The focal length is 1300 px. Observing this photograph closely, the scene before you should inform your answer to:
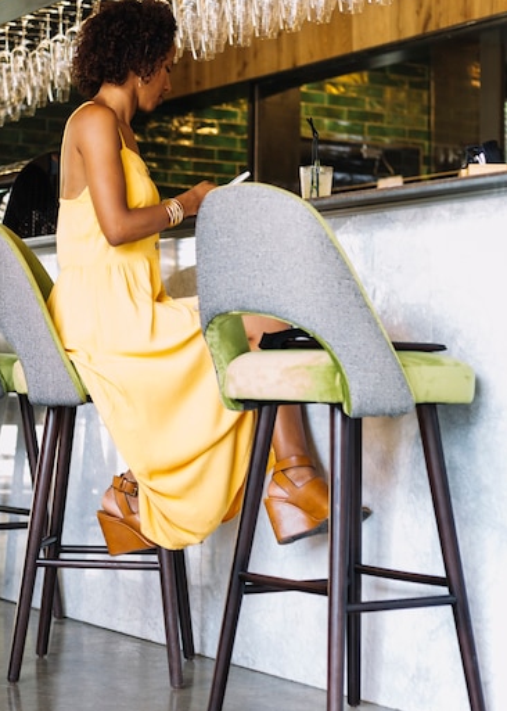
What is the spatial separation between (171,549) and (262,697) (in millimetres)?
377

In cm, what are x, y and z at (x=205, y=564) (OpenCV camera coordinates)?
(-12, 53, 327)

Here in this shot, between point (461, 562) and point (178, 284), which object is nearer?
point (461, 562)

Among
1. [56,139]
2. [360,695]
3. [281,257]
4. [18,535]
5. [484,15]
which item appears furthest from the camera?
[56,139]

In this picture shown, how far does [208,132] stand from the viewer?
7152mm

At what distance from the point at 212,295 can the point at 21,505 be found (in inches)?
72.0

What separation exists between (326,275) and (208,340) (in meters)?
0.37

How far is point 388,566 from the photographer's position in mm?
2760

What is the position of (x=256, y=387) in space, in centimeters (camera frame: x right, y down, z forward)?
(1, 6, 242)

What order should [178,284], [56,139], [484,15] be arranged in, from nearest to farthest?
[178,284], [484,15], [56,139]

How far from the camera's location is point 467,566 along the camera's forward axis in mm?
2590

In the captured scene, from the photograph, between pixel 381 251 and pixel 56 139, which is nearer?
pixel 381 251

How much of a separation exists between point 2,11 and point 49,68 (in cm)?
30

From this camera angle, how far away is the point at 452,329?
265 centimetres

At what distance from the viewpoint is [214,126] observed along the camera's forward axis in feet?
23.4

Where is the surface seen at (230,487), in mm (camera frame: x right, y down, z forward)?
(-52, 298, 2936)

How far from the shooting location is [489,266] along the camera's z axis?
2564mm

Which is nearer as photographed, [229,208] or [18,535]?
[229,208]

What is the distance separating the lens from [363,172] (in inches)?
278

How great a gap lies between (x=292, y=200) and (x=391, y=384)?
0.37 meters

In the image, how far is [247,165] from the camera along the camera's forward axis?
6.95m

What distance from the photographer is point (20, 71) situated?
4.71m

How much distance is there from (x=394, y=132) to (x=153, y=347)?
4424 mm
